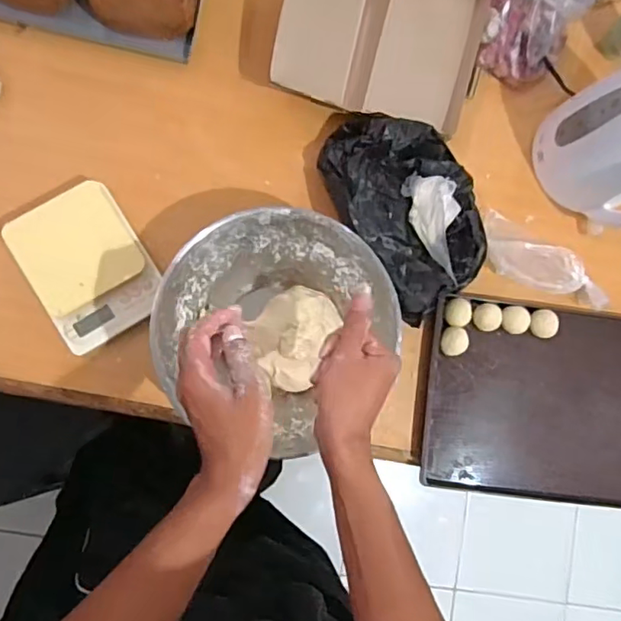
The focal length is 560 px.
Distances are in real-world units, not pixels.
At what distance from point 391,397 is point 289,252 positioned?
0.733 feet

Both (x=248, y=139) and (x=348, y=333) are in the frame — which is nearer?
(x=348, y=333)

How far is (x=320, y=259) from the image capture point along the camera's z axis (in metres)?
0.675

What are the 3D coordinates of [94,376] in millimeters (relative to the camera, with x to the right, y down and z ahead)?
(-265, 81, 681)

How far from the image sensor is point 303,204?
2.353 feet

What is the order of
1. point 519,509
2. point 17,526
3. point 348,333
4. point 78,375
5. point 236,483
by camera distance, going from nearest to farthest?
point 236,483, point 348,333, point 78,375, point 17,526, point 519,509

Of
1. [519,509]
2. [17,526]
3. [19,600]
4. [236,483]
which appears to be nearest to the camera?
[236,483]

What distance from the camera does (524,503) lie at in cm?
147.3

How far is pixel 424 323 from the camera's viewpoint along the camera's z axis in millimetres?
711

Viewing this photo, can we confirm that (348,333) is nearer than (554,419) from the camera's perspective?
Yes

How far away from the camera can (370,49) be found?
2.282ft

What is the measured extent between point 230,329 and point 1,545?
1.184m

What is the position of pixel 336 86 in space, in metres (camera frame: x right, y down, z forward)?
(0.033, -0.284, 0.718)

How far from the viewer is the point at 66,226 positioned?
64.3 centimetres

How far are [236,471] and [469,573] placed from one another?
1242 millimetres

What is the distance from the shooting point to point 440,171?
71.1 centimetres

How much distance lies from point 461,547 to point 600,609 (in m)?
0.388

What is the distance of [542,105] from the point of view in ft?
2.481

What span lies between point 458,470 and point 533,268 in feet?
0.904

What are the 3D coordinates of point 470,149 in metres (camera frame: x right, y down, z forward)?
(0.208, -0.210, 0.737)

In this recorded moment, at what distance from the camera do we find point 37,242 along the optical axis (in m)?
0.637

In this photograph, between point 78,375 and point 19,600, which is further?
point 19,600

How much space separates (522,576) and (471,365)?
3.355ft
